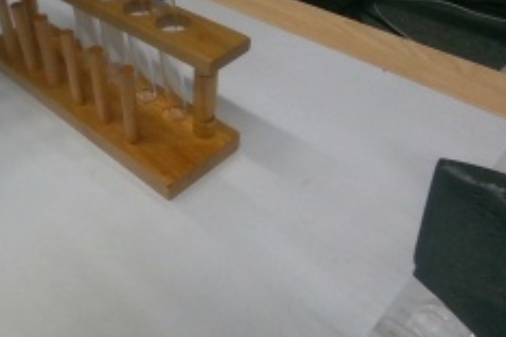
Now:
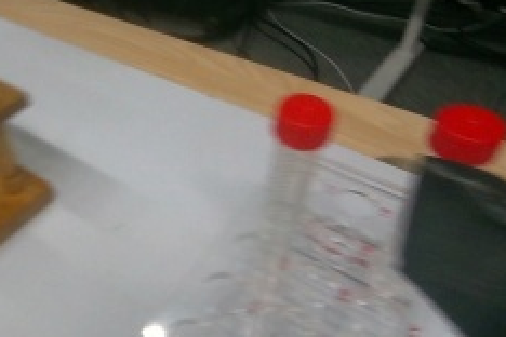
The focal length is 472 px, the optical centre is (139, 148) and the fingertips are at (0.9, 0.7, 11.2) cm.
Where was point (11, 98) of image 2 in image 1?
[237, 41]
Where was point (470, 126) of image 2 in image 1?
out of view
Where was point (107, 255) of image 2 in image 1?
[299, 207]
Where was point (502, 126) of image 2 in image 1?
out of view
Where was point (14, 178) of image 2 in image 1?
[209, 122]
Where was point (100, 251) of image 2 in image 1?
[291, 202]
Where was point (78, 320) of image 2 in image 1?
[279, 263]
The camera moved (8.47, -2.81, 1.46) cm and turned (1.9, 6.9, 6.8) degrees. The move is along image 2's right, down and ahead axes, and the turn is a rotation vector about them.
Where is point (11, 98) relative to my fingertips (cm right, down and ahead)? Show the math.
In image 1: (237, 41)
Lens distortion: small
Without the rotation = (237, 41) rotated by (-1.9, -6.9, -6.8) degrees = (166, 52)
Disparity in x = 166 - 11 = 155 px
Pixels from centre = 166 - 139 = 27 px
Depth = (focal length * move right - pixels from centre * move ahead) / disparity = (472 * 8.47 - 27 * 1.46) / 155 = (3997.84 - 39.42) / 155 = 3958.42 / 155 = 25.5 cm
Right of the camera = (x - centre x) * depth / focal length = (11 - 139) * 25.5 / 472 = -6.9 cm
Down from the camera = (y - centre y) * depth / focal length = (98 - 148) * 25.5 / 472 = -2.7 cm
Offset = (right, down, depth) - fingertips = (-6.9, -2.7, 25.5) - (0.9, 0.7, 11.2) = (-7.8, -3.4, 14.3) cm
Between the fingers? no
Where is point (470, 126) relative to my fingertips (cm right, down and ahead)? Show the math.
In image 1: out of view, so can't triangulate
Depth by eye: about 15.4 cm
Right of the camera = (x - centre x) * depth / focal length = (470 - 139) * 15.4 / 472 = 10.8 cm
Down from the camera = (y - centre y) * depth / focal length = (126 - 148) * 15.4 / 472 = -0.7 cm
Offset = (right, down, depth) - fingertips = (10.8, -0.7, 15.4) - (0.9, 0.7, 11.2) = (9.9, -1.4, 4.2) cm
Between the fingers? no
